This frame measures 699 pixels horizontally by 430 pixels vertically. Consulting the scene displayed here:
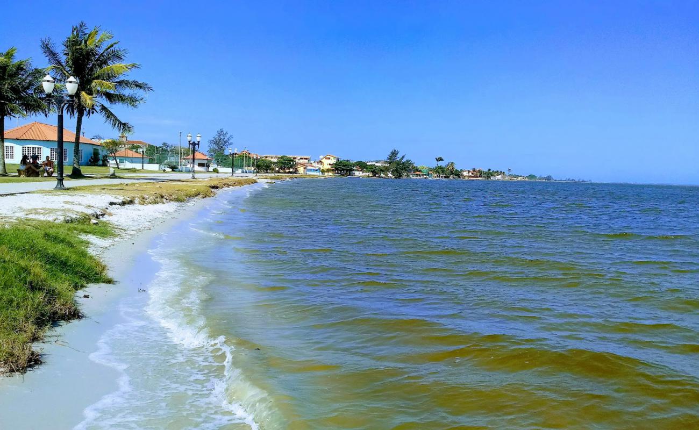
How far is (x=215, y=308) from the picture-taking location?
723 centimetres

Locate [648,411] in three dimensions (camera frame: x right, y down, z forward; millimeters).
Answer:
(2692, 1768, 4531)

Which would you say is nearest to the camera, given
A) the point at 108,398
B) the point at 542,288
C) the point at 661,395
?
the point at 108,398

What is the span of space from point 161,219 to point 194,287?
816 centimetres

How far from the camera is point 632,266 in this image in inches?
486

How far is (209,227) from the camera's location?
53.1 feet

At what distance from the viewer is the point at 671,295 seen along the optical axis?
9227mm

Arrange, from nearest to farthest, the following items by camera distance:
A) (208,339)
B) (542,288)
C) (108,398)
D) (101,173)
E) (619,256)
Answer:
1. (108,398)
2. (208,339)
3. (542,288)
4. (619,256)
5. (101,173)

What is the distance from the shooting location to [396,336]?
6.44 m

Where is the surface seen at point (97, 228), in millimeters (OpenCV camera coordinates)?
(-5353, 291, 10680)

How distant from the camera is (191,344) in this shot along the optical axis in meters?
5.62

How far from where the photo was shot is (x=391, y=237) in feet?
54.5

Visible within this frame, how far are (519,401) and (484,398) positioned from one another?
30cm

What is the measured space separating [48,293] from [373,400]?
384 cm

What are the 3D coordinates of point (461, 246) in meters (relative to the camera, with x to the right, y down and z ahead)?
(3.21, 0.92, 14.51)

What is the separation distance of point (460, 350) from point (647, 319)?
358 cm

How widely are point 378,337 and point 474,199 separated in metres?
43.3

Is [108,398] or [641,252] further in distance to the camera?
[641,252]

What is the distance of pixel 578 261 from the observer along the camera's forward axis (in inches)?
501

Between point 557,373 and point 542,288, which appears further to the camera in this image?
point 542,288

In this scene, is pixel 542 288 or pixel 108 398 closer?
pixel 108 398

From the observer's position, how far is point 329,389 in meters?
4.76

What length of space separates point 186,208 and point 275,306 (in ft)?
45.5
